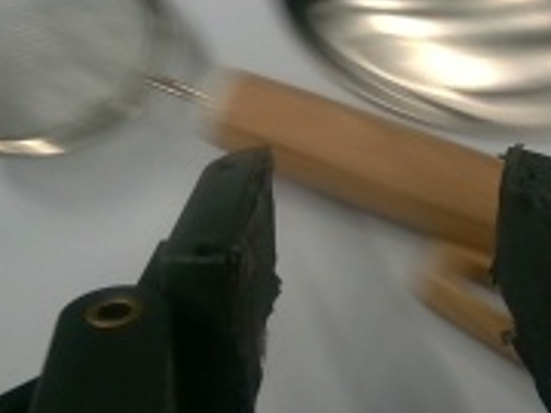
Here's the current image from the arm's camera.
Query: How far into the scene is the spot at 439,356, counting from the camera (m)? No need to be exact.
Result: 0.15m.
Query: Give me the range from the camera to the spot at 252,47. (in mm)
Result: It's about 208mm away.
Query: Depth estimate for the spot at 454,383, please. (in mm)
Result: The spot at 454,383 sits about 150mm away.
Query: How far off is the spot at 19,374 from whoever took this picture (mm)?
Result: Close to 164mm.
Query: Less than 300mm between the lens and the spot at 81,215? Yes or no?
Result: yes
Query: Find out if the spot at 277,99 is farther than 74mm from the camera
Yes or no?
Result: yes
